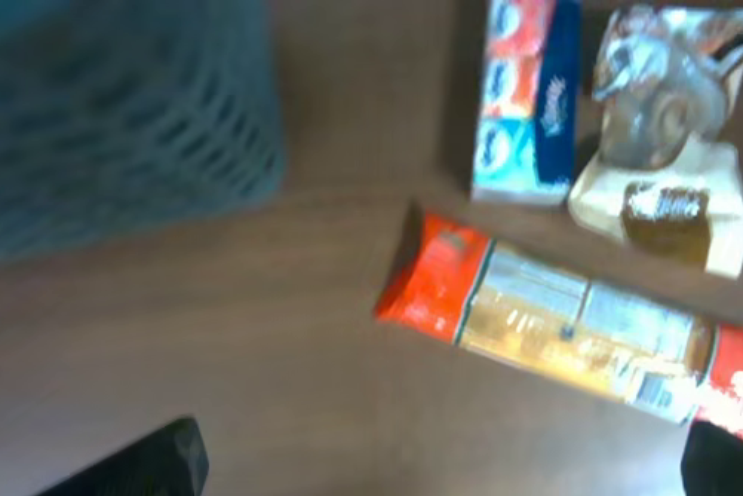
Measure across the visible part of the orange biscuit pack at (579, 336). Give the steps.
Real span ≈ 8.1 cm
Edges: (563, 382), (599, 281)
Apparent span = √((599 - 563)² + (382 - 281)²) = 107 px
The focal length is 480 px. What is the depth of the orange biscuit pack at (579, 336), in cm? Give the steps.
Depth = focal length · real span / apparent span = 480 · 8.1 / 107 = 36.3 cm
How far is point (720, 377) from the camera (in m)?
0.348
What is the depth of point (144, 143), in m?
0.248
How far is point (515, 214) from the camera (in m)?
0.406
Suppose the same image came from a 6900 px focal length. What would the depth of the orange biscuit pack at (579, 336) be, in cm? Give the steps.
Depth = focal length · real span / apparent span = 6900 · 8.1 / 107 = 522.3 cm
